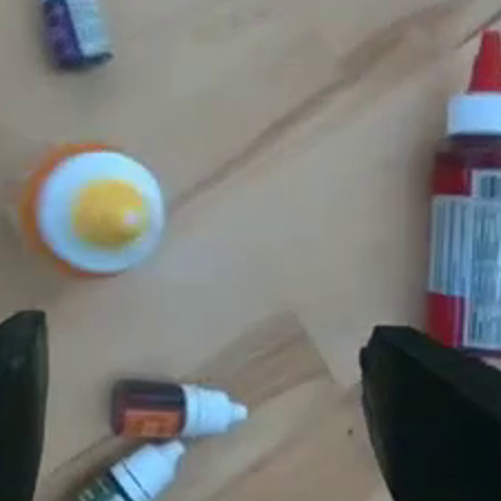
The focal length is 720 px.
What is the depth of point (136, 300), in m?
0.255
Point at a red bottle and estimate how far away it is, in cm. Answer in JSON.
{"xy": [484, 169], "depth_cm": 25.4}
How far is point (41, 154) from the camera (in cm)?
24.4
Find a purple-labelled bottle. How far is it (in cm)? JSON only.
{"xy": [76, 27], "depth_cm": 22.8}
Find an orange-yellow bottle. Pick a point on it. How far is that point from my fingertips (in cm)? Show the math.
Where the fingertips would meet: at (215, 353), depth ~ 11.0 cm
Orange-yellow bottle: at (89, 202), depth ~ 15.0 cm
Ahead = object depth - fingertip depth = 15.0 - 11.0 = 4.0 cm
Right of the fingertips ~ -2.2 cm
Down from the fingertips ~ -2.4 cm
Distance = sqrt(ahead**2 + right**2 + down**2) = sqrt(4.0**2 + (-2.2)**2 + (-2.4)**2) = 5.2 cm
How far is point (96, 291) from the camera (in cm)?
25.1
